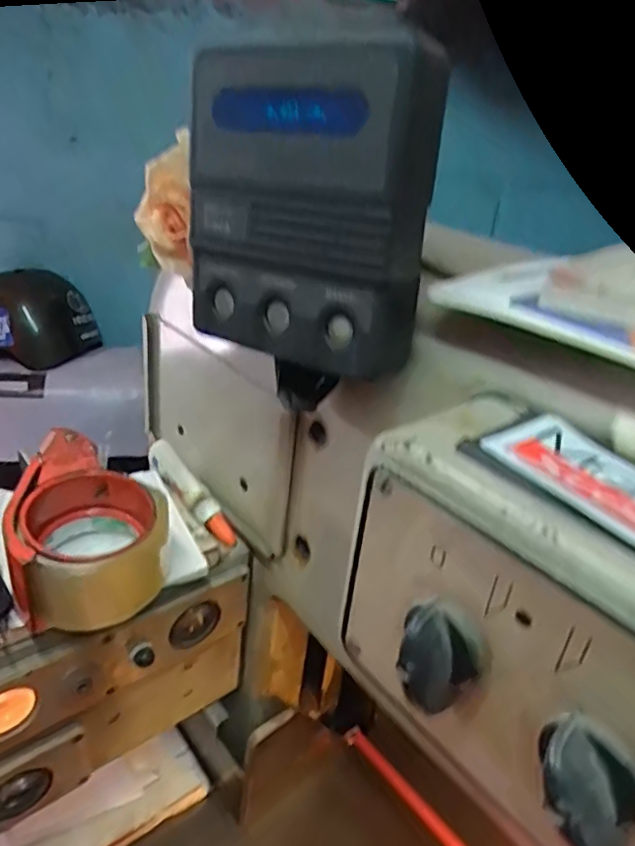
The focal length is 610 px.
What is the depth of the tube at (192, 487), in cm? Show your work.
Endpoints: (151, 444), (236, 546)
Physical span ≈ 10.7 cm
Apparent span = √((236 - 151)² + (546 - 444)²) = 133 px
Depth = focal length · physical span / apparent span = 610 · 10.7 / 133 = 49.1 cm
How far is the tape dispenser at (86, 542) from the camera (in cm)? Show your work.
Endpoints: (75, 431), (75, 632)
Physical span ≈ 13.4 cm
Apparent span = 632 - 431 = 201 px
Depth = focal length · physical span / apparent span = 610 · 13.4 / 201 = 40.7 cm
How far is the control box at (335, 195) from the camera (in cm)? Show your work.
Endpoints: (311, 41), (311, 410)
Physical span ≈ 18.3 cm
Apparent span = 410 - 41 = 369 px
Depth = focal length · physical span / apparent span = 610 · 18.3 / 369 = 30.3 cm
